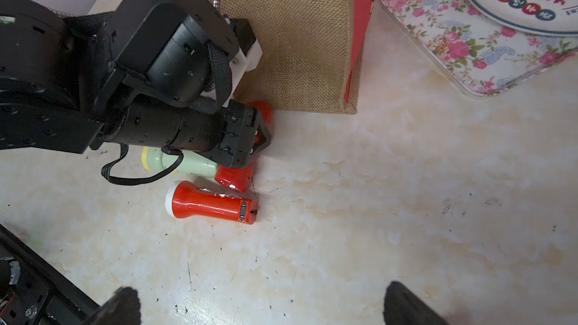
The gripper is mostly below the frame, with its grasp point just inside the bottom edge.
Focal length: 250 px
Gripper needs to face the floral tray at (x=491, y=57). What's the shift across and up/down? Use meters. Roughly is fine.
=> right 0.29 m, up 0.05 m
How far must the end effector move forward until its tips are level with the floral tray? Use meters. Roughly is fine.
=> 0.28 m
